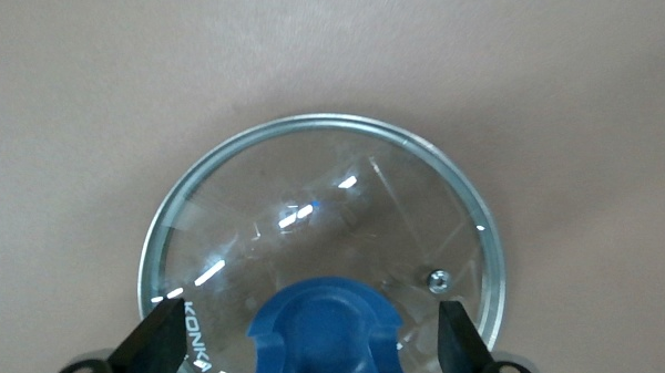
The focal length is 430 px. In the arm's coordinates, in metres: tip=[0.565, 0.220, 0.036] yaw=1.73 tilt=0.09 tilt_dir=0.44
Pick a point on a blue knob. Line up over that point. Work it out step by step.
Blue knob: pixel (321, 346)
Spot straight below the gripper: (314, 308)
Gap right in the picture: about 0.003 m
Gap up in the picture: about -0.010 m
Picture right, in the arm's axes = (cos(yaw), sin(yaw)) = (cos(1.73), sin(1.73)) = (-0.159, 0.987)
Picture up, in the arm's axes = (-sin(yaw), cos(yaw)) = (-0.987, -0.159)
Move = gap right * picture right + gap up * picture up = 0.003 * (-0.159, 0.987) + (-0.010) * (-0.987, -0.159) = (0.009, 0.005) m
New position = tip + move = (0.565, 0.220) + (0.009, 0.005) = (0.574, 0.225) m
Distance to move = sqrt(0.009^2 + 0.005^2) = 0.010 m
Lined up to begin with (within 0.02 m)? 0.010 < 0.02, so yes
